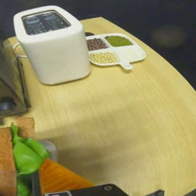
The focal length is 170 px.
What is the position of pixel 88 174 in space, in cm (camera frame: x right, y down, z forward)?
(-0.3, 13.8, 25.8)

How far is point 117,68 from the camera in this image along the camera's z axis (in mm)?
400

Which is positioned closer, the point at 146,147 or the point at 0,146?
the point at 0,146

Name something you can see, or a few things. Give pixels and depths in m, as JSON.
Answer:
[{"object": "sandwich", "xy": [3, 156], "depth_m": 0.098}, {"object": "round wooden table", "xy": [117, 122], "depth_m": 0.315}, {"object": "white slot toaster", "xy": [52, 43], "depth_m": 0.281}]

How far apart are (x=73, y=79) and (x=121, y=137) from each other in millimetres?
176

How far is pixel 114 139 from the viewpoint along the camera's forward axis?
296 mm

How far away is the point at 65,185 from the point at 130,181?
20.3 cm

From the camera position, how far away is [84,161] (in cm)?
27.0

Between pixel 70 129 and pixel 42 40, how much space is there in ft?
0.609

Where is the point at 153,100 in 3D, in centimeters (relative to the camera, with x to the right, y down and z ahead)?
(11.9, 0.6, 34.5)

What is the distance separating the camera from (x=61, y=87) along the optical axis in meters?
0.367

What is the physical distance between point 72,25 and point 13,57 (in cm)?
17.3

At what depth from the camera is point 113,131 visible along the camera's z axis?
0.305 metres

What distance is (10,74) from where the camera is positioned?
0.274m

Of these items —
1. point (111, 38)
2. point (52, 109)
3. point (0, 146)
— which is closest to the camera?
point (0, 146)

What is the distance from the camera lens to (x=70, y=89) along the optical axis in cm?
36.4

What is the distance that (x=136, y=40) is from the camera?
0.469 metres
